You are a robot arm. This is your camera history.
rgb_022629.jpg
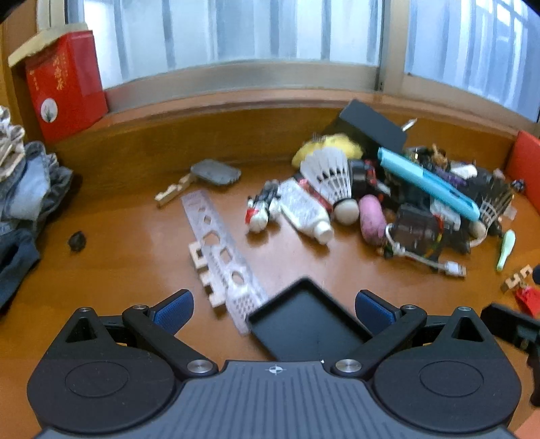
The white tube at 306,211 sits 10.4 inches from the camera.
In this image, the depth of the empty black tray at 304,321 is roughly 7.0 inches.
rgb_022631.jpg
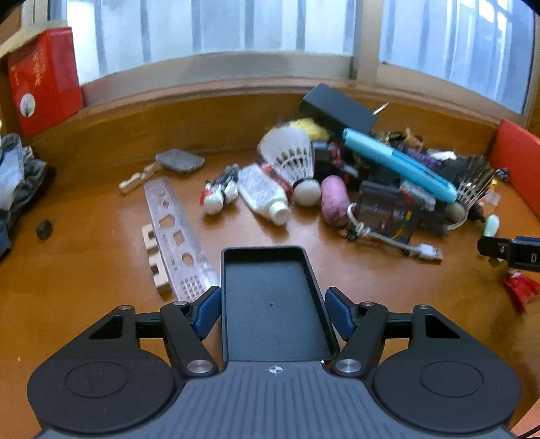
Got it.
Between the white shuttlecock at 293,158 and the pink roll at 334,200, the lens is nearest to the pink roll.
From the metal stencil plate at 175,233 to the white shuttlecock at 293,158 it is 5.7 inches.
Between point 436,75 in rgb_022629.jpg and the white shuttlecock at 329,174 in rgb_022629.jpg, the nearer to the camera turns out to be the white shuttlecock at 329,174 in rgb_022629.jpg.
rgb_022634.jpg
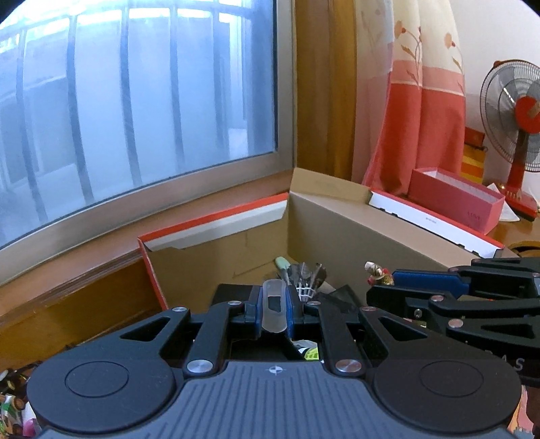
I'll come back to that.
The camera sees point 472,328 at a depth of 2.9 inches.
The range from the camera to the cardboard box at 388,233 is 11.6 inches.
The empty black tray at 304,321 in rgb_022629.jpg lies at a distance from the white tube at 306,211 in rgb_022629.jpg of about 4.8 inches.
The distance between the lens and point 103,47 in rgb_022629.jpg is 14.6 inches.
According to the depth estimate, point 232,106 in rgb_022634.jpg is 18.5 inches from the camera.
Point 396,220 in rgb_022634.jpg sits 17.1 inches from the camera.
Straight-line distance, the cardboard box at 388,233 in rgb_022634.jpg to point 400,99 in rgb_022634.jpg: 20.3 inches.
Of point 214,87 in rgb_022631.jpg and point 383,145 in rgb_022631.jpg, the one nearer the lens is point 383,145 in rgb_022631.jpg.
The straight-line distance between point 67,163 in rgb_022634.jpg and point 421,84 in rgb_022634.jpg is 33.0 inches.
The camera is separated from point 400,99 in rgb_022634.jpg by 22.9 inches.
